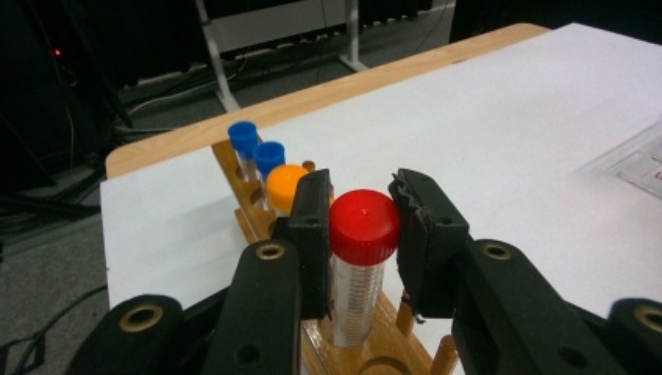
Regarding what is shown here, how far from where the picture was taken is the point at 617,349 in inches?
2.20

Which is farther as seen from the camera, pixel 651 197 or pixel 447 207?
pixel 651 197

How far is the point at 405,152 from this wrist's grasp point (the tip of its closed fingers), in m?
0.27

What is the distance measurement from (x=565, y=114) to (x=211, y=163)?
421 millimetres

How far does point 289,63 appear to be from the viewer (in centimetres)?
204.5

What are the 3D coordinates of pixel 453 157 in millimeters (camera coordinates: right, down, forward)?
(130, -33, 359)

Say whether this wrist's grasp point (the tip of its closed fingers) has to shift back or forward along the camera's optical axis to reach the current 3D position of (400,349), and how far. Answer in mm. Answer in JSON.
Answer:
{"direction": "forward", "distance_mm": 24}

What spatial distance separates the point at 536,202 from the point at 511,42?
1.433 ft

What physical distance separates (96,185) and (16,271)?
38.3 cm

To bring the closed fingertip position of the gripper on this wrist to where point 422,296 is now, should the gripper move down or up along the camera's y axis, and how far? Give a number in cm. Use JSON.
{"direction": "down", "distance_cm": 1.7}

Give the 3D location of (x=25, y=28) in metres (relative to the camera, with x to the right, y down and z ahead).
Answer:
(-0.935, -0.487, 1.034)

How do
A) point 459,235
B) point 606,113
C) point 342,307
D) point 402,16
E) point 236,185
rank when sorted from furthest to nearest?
point 402,16 > point 606,113 > point 236,185 > point 342,307 > point 459,235

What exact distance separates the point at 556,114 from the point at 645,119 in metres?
0.09

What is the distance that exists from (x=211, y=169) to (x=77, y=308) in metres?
0.91

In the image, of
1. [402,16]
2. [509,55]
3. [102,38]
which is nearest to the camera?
[509,55]

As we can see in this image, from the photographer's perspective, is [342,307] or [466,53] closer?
[342,307]

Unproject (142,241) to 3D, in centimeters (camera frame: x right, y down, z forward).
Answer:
(-16.6, 4.7, 29.8)

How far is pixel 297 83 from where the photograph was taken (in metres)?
1.84

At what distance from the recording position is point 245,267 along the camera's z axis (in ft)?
0.22

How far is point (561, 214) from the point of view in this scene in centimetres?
29.3

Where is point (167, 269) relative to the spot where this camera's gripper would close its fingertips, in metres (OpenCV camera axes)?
(-0.142, 0.059, 0.162)

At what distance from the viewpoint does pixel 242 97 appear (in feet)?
5.81

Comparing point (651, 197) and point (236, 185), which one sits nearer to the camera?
point (236, 185)

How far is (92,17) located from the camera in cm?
164.6

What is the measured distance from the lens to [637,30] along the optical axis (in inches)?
35.40

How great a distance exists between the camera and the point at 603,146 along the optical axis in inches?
14.09

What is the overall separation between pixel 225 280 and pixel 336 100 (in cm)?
31.8
